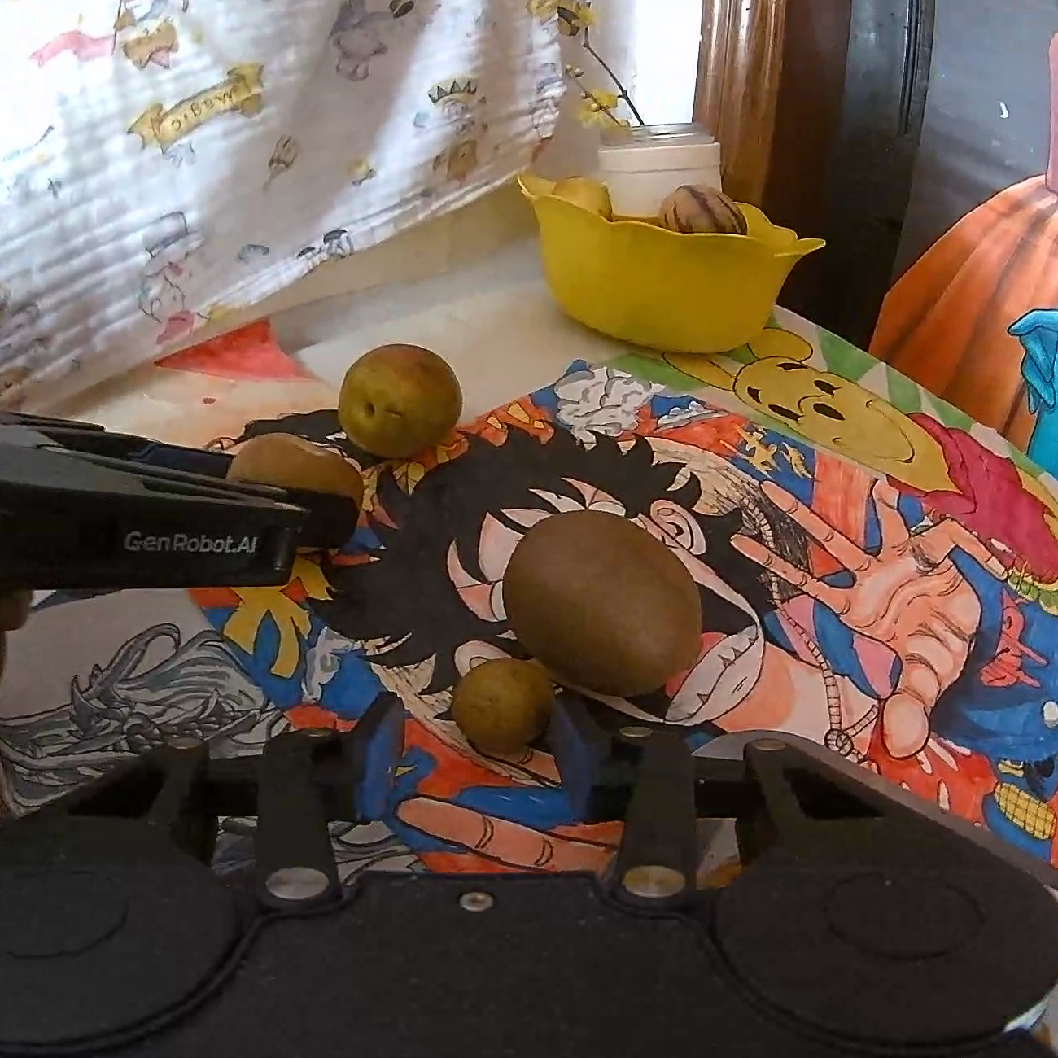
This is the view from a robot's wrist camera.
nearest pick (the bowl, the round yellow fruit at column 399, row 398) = round yellow fruit
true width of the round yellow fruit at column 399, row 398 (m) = 0.053
